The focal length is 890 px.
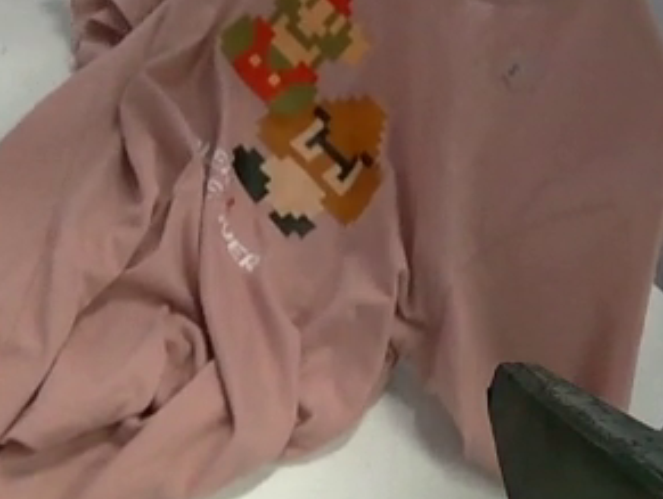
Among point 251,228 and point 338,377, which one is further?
point 251,228

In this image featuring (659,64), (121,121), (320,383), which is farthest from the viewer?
(121,121)

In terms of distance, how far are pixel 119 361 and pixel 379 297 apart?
16.9cm

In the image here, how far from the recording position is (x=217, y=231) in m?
0.583

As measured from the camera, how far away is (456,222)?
1.835ft

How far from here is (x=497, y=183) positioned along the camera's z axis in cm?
55.6

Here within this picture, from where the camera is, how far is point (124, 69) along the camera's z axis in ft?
2.000

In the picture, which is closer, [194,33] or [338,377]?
[338,377]

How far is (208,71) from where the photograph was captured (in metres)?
0.634

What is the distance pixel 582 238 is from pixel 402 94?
15.8 cm

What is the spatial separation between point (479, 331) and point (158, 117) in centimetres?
25.6

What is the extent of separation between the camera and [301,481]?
51.0cm

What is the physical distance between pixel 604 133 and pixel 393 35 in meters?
0.160

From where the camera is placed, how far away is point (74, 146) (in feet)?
1.867

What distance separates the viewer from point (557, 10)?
20.81 inches

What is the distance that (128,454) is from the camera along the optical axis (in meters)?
0.446

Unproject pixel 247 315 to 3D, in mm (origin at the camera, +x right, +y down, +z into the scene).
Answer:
(-53, 41, 547)

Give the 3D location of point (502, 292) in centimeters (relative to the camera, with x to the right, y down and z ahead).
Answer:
(10.3, 2.7, 55.4)

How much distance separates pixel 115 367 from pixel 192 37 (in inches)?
10.41

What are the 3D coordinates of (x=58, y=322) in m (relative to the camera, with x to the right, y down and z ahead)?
(-0.150, 0.040, 0.477)

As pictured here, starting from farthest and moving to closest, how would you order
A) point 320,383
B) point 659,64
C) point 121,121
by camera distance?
1. point 121,121
2. point 320,383
3. point 659,64

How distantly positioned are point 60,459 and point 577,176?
1.084 ft
